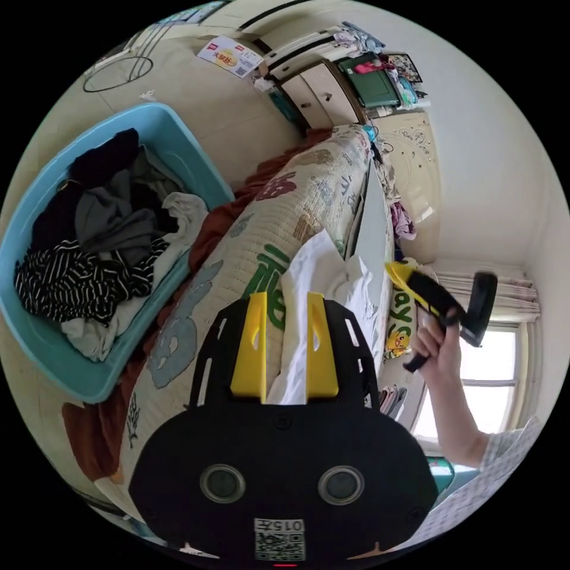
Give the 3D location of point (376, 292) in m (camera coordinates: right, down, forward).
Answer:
(0.374, 0.009, 0.639)

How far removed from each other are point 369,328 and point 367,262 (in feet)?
0.782

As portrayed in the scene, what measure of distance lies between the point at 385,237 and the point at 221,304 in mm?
1151

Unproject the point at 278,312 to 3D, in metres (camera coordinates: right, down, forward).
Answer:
(-0.010, 0.029, 0.212)

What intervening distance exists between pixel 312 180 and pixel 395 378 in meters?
2.159

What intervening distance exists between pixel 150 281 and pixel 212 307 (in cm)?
25.4

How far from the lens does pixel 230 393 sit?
0.059 m

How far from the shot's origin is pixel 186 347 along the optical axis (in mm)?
156

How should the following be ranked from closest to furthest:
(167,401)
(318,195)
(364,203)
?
1. (167,401)
2. (318,195)
3. (364,203)

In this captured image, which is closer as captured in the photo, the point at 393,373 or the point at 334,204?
the point at 334,204

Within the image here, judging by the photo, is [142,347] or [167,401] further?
[142,347]

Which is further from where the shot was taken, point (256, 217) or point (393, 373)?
point (393, 373)

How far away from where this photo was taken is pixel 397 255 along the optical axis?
1662 mm

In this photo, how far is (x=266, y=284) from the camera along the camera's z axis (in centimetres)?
20.6

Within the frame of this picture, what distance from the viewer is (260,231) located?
0.230 m

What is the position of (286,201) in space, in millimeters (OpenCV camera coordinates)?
(-1, -155, 267)

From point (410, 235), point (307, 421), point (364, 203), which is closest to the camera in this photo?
point (307, 421)

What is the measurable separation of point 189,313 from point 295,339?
0.453ft

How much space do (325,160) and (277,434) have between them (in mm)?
535

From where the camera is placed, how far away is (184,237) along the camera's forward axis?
0.387 metres

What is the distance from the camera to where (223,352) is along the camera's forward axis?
7.5 cm

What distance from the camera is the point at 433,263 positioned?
193.2cm

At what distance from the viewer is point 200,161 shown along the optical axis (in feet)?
0.956
